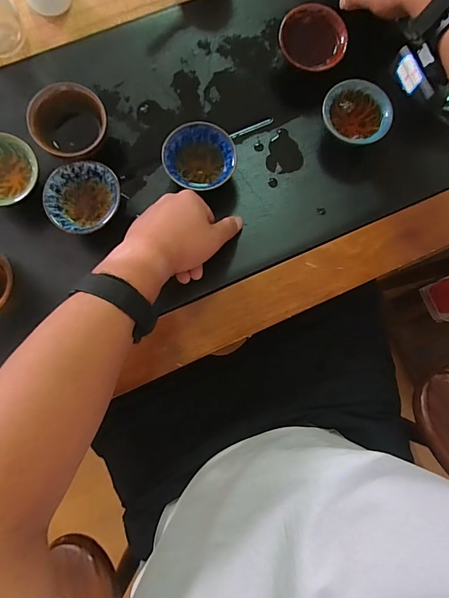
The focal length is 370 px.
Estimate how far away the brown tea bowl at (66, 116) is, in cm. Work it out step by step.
Edge pixels: (25, 120), (107, 120)
Physical size ≈ 9.6 cm
Apparent size = 107 - 25 = 82 px
Distance from the camera = focal length * physical size / apparent size = 370 * 9.6 / 82 = 43.3 cm
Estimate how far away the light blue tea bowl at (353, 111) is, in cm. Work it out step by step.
Edge pixels: (321, 112), (393, 113)
Physical size ≈ 9.2 cm
Apparent size = sqrt((393 - 321)^2 + (113 - 112)^2) = 72 px
Distance from the camera = focal length * physical size / apparent size = 370 * 9.2 / 72 = 47.3 cm
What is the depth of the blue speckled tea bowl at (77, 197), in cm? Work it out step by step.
Edge pixels: (41, 196), (121, 196)
Physical size ≈ 9.5 cm
Apparent size = 121 - 41 = 80 px
Distance from the camera = focal length * physical size / apparent size = 370 * 9.5 / 80 = 43.9 cm
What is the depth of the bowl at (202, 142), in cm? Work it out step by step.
Edge pixels: (161, 157), (236, 157)
Physical size ≈ 9.3 cm
Apparent size = 236 - 161 = 75 px
Distance from the camera = focal length * physical size / apparent size = 370 * 9.3 / 75 = 45.9 cm
